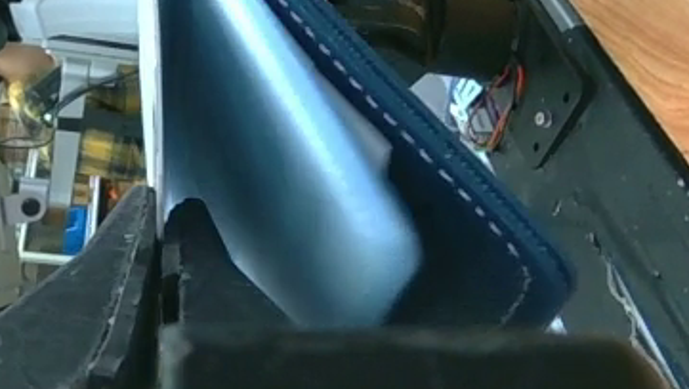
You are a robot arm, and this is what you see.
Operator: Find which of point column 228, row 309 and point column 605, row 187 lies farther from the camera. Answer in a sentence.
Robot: Point column 605, row 187 is further away.
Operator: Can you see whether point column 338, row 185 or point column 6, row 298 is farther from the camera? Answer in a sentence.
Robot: Point column 6, row 298 is deeper.
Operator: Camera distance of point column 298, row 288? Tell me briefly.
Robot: Approximately 0.128 metres.
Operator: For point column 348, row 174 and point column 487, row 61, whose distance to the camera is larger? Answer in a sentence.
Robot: Point column 487, row 61 is further away.
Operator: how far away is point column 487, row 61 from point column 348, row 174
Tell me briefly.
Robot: Roughly 0.472 metres in a straight line.
